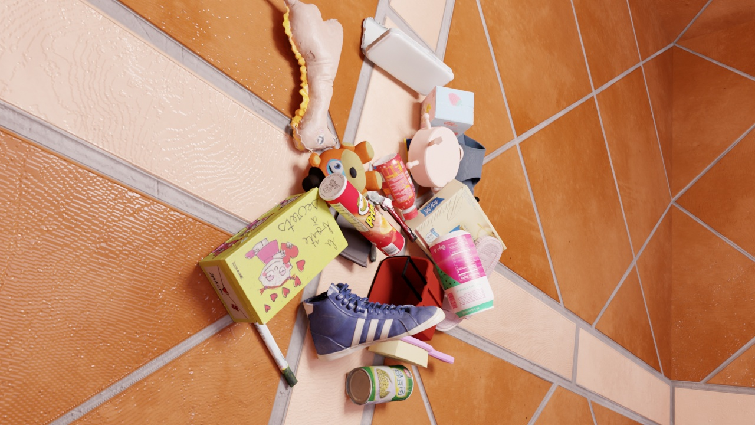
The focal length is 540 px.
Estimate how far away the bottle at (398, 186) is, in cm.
111.6
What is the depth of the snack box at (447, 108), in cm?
121.5
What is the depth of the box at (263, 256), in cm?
86.6
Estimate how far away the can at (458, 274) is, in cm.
109.3
